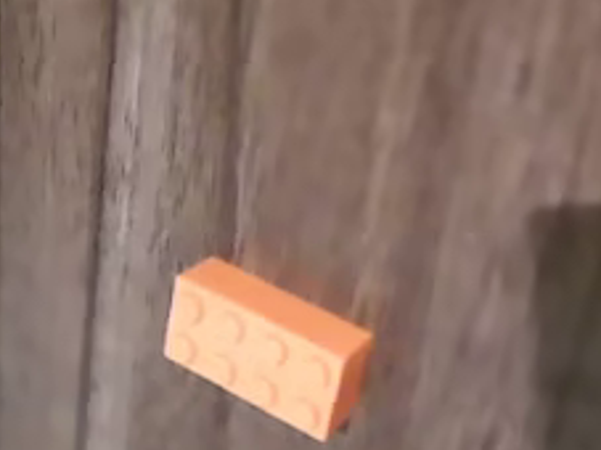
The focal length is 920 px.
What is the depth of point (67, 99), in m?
0.18
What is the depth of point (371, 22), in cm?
14.1
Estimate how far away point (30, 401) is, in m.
0.21
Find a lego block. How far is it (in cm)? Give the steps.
Position in the image: (242, 334)
Endpoints: (172, 300), (359, 393)
Apparent size = √((359 − 172)² + (393 − 300)²) = 209 px
Actual size ≈ 3.7 cm
Distance from the camera = focal length × actual size ÷ apparent size = 920 × 3.7 ÷ 209 = 16.3 cm
